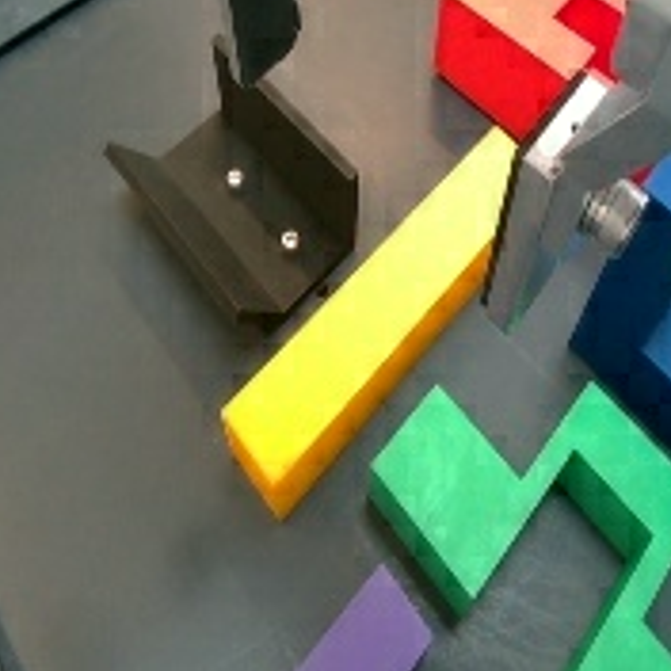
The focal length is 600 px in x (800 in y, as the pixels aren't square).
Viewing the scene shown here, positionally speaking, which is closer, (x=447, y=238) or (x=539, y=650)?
(x=539, y=650)

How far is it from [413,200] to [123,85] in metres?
0.211

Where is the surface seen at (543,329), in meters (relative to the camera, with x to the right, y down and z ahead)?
(0.116, -0.003, 0.329)

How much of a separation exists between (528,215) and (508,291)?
19 mm

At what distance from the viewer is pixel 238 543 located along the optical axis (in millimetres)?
286

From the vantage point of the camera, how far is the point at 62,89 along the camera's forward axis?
0.405 meters

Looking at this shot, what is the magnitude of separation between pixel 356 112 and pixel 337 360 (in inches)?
6.58

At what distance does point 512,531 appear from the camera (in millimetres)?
257

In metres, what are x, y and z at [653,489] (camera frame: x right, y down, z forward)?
(0.141, 0.051, 0.263)

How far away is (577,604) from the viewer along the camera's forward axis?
27.4cm

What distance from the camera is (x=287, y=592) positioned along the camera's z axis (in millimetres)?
277

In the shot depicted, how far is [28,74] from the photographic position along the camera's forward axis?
412mm

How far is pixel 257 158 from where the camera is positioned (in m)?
0.372

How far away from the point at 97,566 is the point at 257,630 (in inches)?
3.10

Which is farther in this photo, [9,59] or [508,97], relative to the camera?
[9,59]

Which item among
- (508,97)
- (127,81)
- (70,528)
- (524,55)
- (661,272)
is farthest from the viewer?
(127,81)

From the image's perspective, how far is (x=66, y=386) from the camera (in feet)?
1.043

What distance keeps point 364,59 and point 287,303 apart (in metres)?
0.167

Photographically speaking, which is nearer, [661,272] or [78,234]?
[661,272]

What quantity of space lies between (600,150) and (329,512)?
0.215 metres

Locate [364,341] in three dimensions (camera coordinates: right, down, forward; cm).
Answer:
(1.4, 0.2, 28.5)

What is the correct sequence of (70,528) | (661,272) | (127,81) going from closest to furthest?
(661,272) < (70,528) < (127,81)

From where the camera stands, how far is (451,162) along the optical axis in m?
0.377
